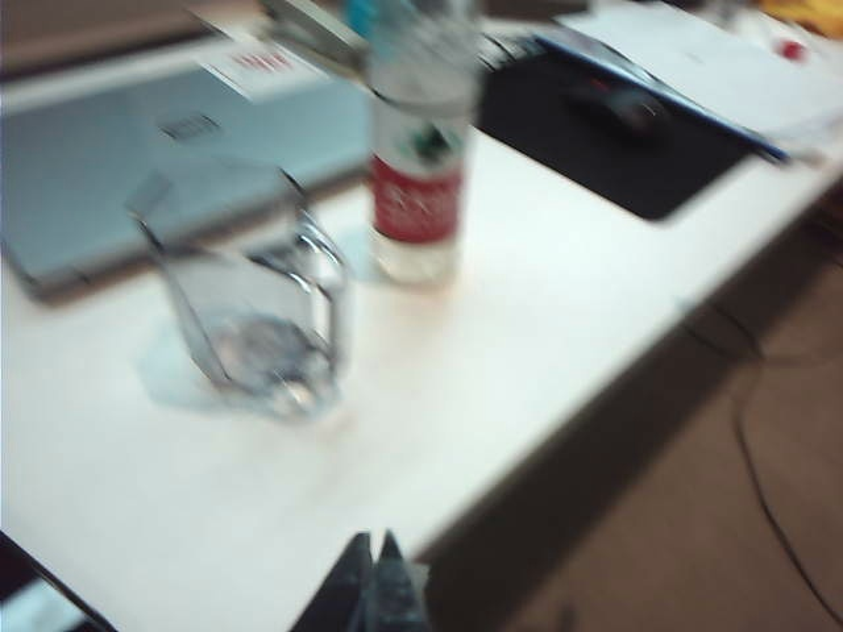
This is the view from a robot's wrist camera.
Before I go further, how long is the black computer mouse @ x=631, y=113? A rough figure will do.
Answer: I'd say 0.10 m.
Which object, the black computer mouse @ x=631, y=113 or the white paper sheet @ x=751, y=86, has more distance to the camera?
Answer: The white paper sheet lies farther out.
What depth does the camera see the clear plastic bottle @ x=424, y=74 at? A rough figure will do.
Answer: It's roughly 0.31 m from the lens.
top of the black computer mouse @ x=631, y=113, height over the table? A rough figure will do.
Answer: Its top is 0.03 m up.
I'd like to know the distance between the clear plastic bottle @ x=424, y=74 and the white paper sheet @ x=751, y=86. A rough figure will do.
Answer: It comes to 0.52 m.
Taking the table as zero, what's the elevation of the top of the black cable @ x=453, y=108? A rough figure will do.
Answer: It reaches 0.13 m.
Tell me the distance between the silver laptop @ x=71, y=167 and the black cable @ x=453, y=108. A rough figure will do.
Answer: They're about 0.30 m apart.
